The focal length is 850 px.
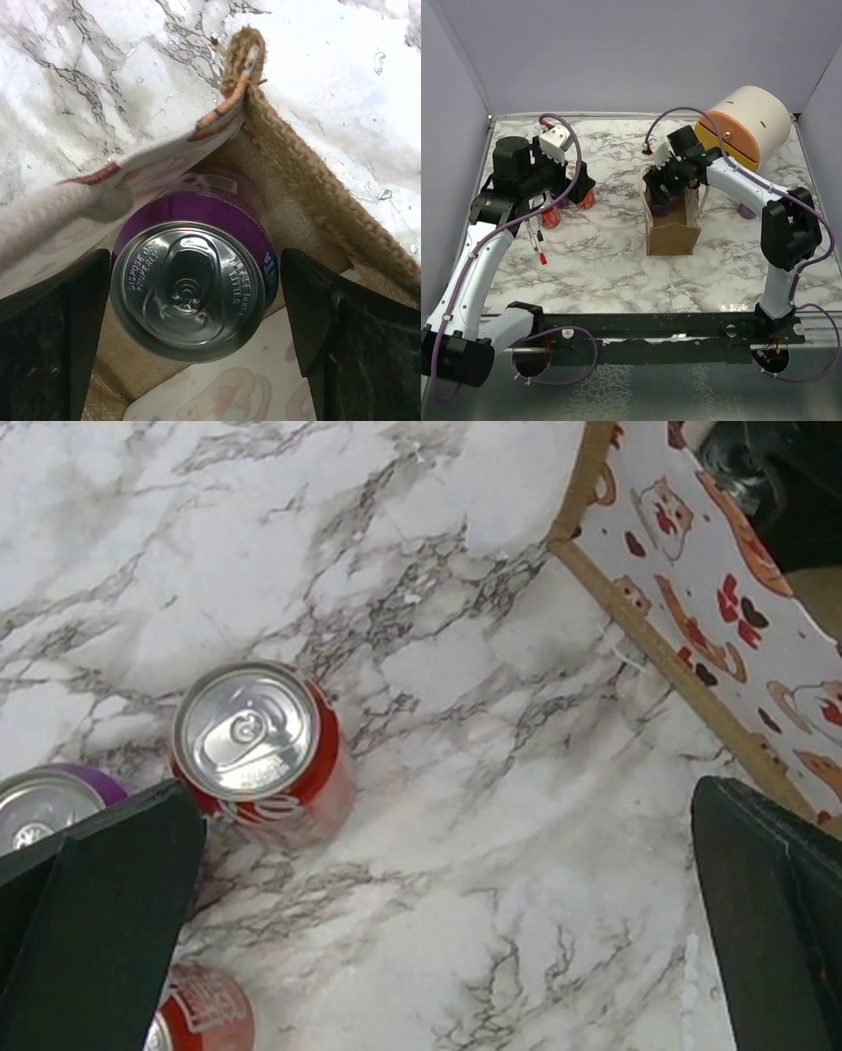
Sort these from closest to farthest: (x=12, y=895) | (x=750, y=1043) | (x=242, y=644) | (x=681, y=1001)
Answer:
(x=12, y=895), (x=750, y=1043), (x=681, y=1001), (x=242, y=644)

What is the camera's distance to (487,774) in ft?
1.40

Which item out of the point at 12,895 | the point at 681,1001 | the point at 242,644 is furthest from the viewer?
the point at 242,644

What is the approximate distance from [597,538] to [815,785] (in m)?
0.16

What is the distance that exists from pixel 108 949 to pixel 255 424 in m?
0.42

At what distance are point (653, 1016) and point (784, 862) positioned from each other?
0.32 metres

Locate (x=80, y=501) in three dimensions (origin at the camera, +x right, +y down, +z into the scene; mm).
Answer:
(-186, -129, 469)

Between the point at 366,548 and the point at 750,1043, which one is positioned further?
the point at 366,548

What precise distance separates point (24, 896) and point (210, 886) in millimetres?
327

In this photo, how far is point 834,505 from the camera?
0.29 m

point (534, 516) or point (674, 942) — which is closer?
point (674, 942)

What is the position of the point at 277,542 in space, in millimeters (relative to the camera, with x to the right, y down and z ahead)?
(-78, -106, 461)

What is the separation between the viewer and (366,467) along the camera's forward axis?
0.47m

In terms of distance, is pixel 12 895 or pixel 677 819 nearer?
pixel 12 895

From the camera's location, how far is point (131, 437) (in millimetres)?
479

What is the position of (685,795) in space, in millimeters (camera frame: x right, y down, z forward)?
(135, 31, 423)

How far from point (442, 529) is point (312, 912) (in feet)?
0.70

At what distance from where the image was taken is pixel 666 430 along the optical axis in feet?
1.00

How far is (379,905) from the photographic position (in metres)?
0.41

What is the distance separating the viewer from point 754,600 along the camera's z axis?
0.32m

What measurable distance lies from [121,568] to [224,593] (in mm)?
58

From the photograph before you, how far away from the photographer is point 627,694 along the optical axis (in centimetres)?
43.7

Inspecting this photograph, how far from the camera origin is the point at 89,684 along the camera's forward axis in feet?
1.45
